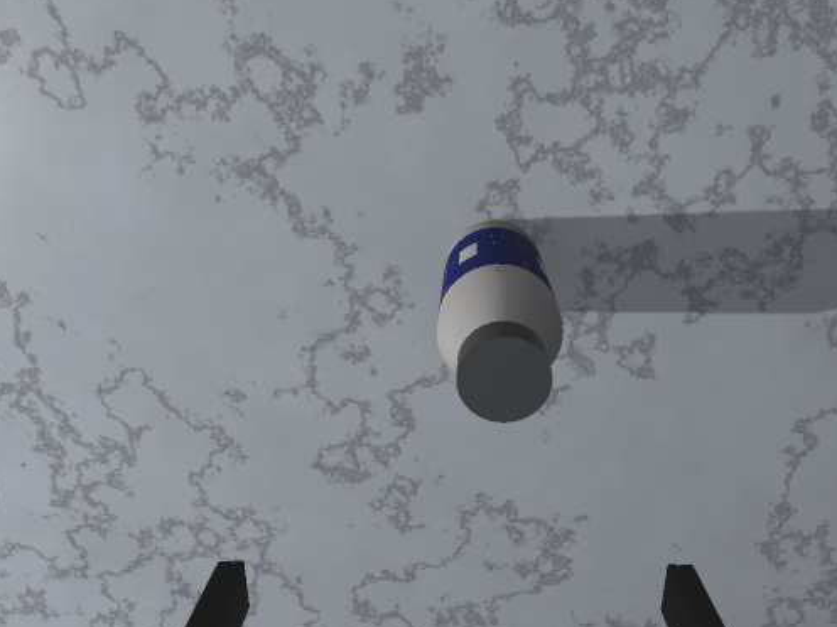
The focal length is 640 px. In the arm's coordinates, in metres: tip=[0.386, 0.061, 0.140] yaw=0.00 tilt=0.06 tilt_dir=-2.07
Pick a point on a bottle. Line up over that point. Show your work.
Bottle: at (498, 322)
Going straight down, the gripper lands at: (464, 310)
Offset right in the picture ≈ 0.011 m
Offset up in the picture ≈ 0.038 m
Picture right, in the arm's axes = (cos(yaw), sin(yaw)) = (cos(0.00), sin(0.00)) = (1.000, 0.000)
Picture up, in the arm's axes = (-sin(yaw), cos(yaw)) = (0.000, 1.000)
Move = offset right × picture right + offset up × picture up = 0.011 × (1.000, 0.000) + 0.038 × (0.000, 1.000) = (0.011, 0.038) m
Goal = tip + move = (0.386, 0.061) + (0.011, 0.038) = (0.397, 0.099) m
Distance to move = √(0.011² + 0.038²) = 0.040 m
Lined up to begin with (within 0.02 m)? 0.040 ≥ 0.02, so no
